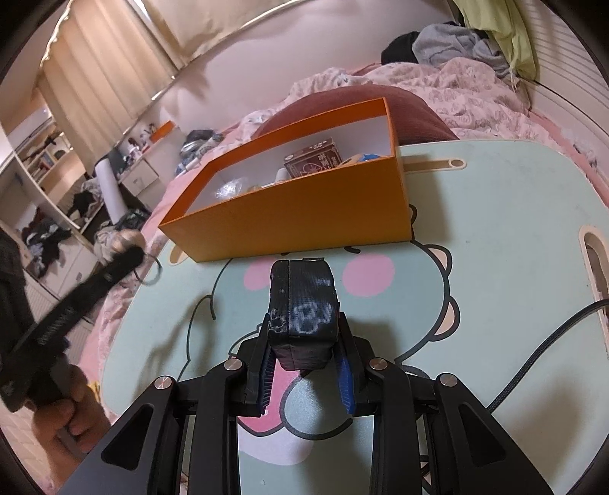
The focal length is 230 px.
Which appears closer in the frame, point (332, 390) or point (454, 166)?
point (332, 390)

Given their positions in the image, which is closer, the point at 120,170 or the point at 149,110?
the point at 149,110

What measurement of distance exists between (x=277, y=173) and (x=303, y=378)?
0.235m

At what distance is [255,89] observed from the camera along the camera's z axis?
108.8cm

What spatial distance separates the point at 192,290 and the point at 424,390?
0.771ft

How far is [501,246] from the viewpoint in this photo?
4.46 inches

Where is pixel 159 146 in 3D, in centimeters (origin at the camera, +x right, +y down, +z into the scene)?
(-94.4, -73.3, 118.8)

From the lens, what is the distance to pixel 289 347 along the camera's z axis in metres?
0.081

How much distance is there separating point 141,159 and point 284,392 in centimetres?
156.4

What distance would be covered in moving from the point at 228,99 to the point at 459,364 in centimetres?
158.5

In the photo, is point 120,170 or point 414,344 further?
point 120,170

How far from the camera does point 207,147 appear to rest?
1268 millimetres

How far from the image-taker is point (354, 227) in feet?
0.505

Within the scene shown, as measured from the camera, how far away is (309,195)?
0.139m

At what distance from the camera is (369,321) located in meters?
0.131

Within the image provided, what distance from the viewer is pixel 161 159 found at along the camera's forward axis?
1214mm

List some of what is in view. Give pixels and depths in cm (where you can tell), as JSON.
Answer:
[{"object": "table", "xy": [513, 266]}, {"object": "black cable", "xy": [533, 361]}, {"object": "orange box", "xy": [304, 221], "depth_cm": 15.9}]

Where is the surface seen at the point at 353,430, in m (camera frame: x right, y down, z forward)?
(0.025, 0.087, 0.094)
